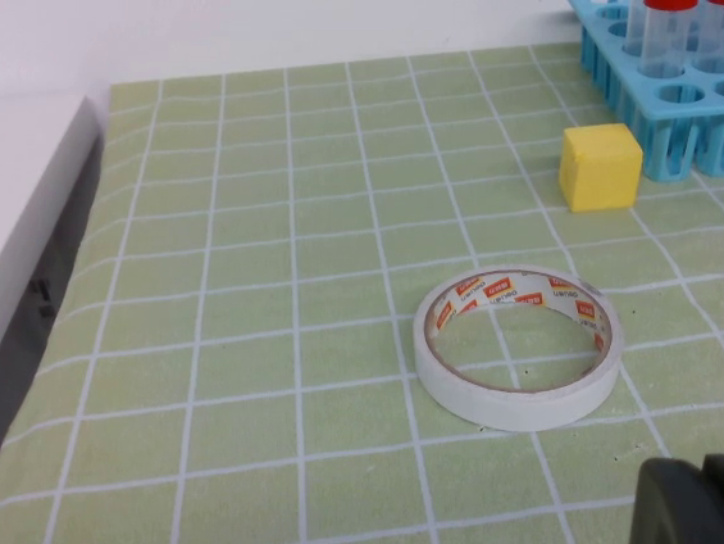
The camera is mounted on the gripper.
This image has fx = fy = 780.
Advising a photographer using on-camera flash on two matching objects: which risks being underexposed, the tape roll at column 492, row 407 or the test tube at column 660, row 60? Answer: The test tube
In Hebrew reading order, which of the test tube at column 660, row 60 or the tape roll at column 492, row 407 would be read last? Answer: The tape roll
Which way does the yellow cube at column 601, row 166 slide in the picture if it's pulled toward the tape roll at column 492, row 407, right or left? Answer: Left
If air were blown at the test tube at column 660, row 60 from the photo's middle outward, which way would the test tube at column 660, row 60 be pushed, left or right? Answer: Right
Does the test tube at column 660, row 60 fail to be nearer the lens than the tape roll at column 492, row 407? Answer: Yes
